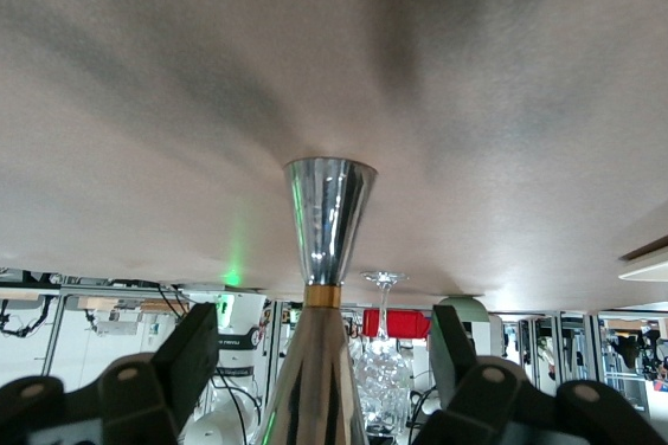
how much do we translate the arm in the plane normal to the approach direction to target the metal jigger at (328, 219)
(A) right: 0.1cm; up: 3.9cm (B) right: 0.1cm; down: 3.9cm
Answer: A
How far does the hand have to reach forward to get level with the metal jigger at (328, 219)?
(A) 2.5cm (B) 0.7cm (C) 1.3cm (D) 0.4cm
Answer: A
